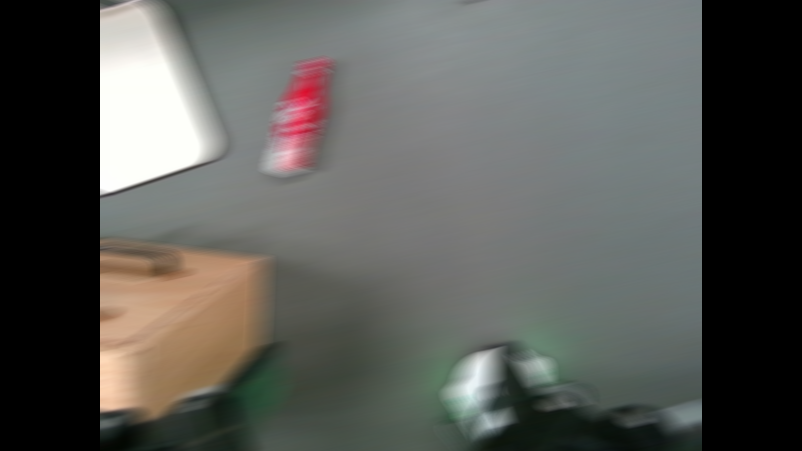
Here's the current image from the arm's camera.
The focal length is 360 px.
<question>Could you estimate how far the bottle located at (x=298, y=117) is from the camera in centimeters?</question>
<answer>57.6</answer>
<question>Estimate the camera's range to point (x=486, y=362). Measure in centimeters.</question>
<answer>69.4</answer>
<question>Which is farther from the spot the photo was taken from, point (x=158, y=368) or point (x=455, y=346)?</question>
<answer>point (x=455, y=346)</answer>
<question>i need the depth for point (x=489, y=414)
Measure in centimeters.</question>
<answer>59.6</answer>
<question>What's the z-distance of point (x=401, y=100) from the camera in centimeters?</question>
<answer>61.7</answer>
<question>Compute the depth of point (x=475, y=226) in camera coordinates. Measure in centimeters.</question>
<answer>66.5</answer>
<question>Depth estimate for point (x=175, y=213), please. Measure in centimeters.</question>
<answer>64.8</answer>
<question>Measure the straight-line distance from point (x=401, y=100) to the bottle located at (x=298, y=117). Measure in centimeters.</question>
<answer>17.5</answer>
